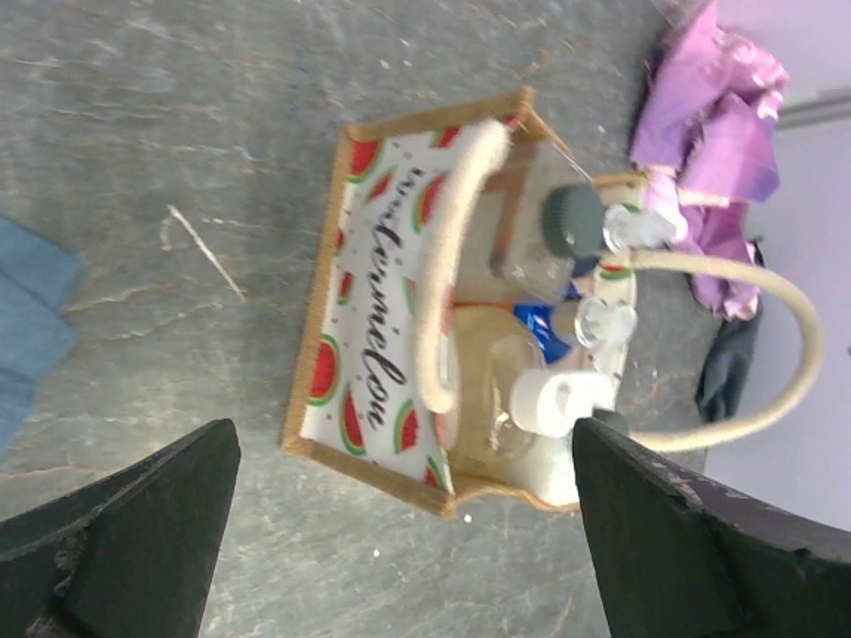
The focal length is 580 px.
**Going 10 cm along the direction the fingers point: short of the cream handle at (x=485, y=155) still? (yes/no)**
yes

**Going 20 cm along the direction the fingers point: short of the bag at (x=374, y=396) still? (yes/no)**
no

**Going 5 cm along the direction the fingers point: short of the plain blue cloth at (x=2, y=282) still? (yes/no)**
yes

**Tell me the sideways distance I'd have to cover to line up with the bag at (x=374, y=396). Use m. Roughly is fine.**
left: 0.02

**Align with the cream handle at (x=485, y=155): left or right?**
right

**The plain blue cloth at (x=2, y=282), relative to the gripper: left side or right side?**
left

